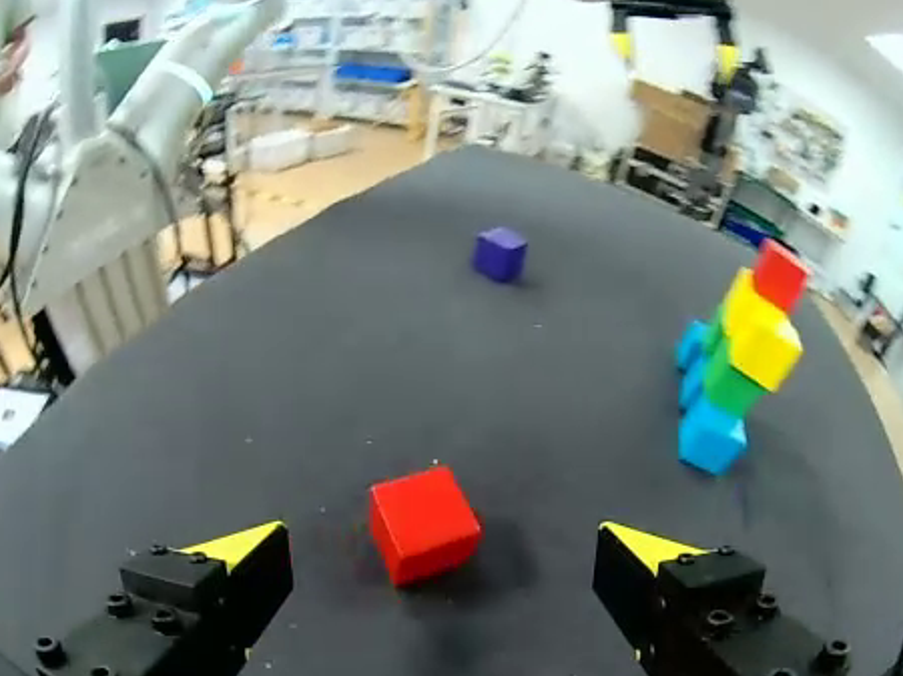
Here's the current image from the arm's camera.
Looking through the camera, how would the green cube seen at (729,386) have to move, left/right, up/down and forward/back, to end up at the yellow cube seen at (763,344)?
Right 0.9 cm, up 2.2 cm, back 2.2 cm
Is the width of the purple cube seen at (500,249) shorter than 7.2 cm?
Yes
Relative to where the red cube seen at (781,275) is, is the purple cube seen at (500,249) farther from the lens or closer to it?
Farther
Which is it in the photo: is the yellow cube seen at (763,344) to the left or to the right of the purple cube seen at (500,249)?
Right
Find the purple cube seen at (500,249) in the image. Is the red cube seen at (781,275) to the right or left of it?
Right
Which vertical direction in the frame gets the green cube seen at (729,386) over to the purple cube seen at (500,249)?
Up
